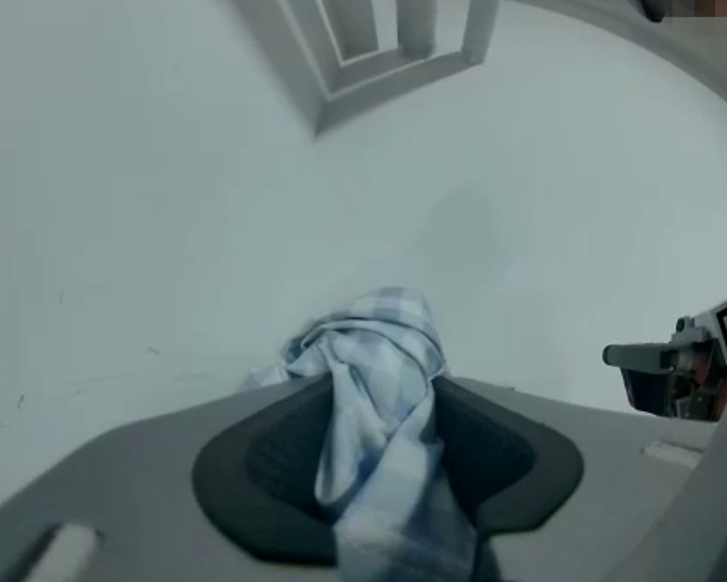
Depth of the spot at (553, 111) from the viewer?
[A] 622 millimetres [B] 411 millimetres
A
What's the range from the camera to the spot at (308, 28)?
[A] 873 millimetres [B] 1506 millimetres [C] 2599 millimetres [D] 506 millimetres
D
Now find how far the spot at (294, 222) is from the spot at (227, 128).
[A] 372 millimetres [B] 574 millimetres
A
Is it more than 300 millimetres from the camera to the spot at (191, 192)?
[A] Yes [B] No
A
